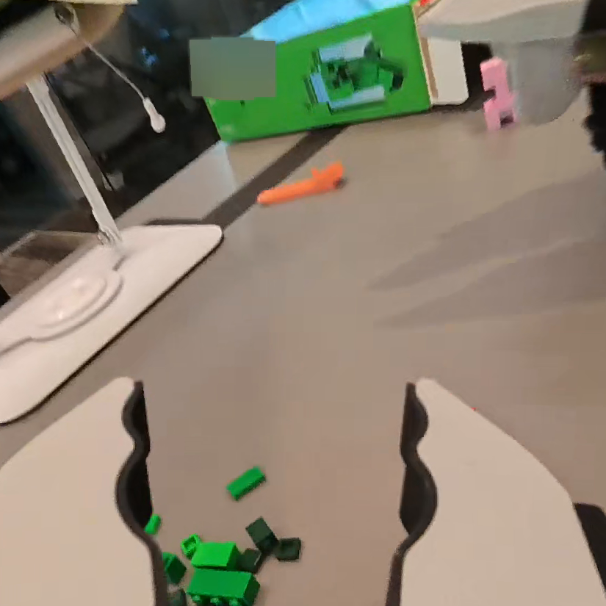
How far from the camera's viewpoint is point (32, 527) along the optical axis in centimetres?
7.9

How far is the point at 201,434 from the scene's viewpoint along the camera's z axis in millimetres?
280

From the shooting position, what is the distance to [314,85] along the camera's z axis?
57.5cm

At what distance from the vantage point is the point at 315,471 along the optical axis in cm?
23.2

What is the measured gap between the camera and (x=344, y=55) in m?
0.539

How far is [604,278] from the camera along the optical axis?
10.59 inches

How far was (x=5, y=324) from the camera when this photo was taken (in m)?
0.494

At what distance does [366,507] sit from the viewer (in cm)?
20.7

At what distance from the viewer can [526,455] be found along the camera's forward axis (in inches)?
3.92
